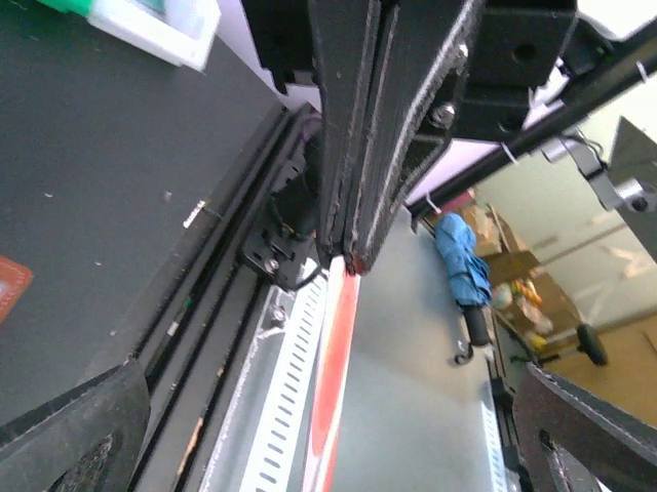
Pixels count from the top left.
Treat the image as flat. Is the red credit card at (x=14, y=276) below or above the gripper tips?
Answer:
Above.
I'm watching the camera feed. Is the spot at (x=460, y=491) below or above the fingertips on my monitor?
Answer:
Below.
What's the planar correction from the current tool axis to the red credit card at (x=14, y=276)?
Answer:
17.1cm to the left; 3.4cm down.
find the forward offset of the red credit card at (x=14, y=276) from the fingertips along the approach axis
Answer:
11.2cm.
